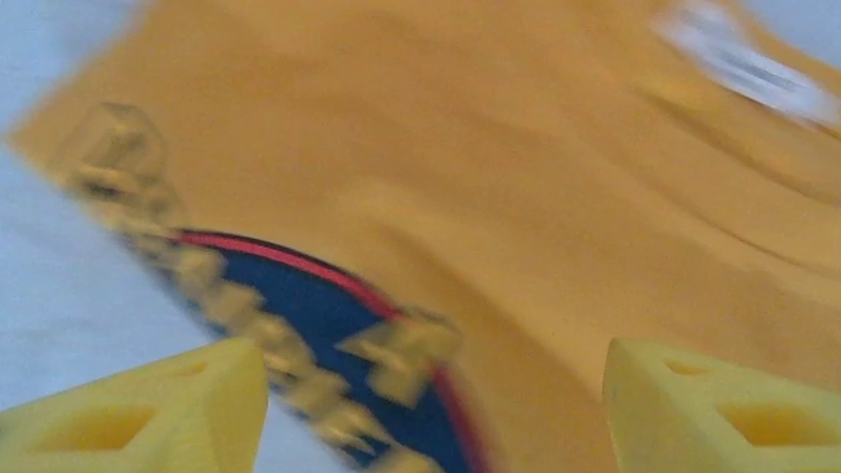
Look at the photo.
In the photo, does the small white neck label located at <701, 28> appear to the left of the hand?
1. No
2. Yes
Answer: 1
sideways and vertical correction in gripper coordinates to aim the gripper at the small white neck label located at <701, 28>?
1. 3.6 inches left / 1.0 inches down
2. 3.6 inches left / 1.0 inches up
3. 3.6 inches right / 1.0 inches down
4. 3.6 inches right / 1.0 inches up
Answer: 4
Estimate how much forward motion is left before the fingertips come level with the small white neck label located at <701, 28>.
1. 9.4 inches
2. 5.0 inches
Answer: 2
